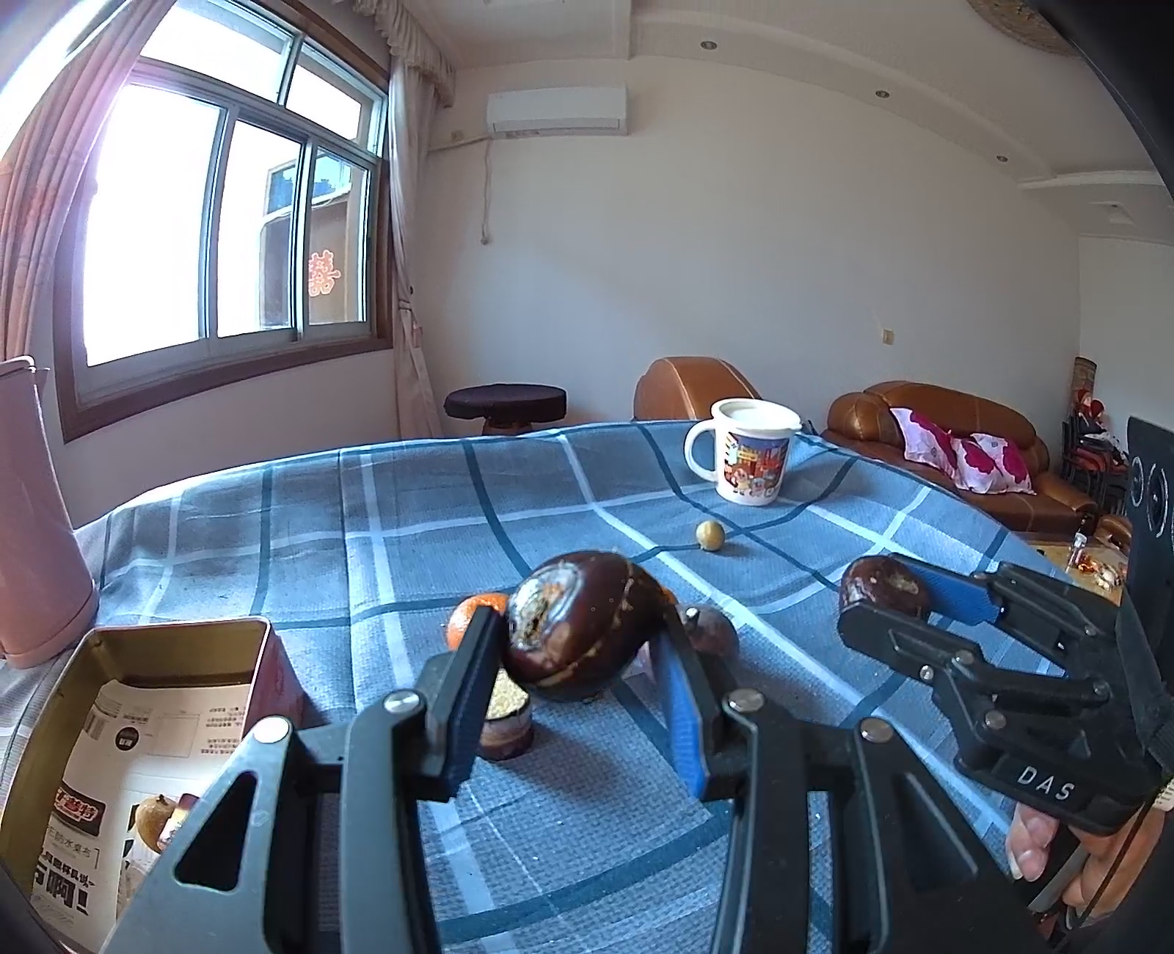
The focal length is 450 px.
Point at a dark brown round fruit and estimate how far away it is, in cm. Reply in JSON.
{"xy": [580, 617], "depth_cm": 9.8}
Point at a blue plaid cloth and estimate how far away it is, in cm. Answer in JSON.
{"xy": [580, 842], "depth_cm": 13.8}
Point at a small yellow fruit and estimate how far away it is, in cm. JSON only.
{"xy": [711, 534], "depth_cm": 36.3}
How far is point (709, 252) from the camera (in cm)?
215.7
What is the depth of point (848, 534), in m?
0.383
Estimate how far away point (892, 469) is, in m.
0.413
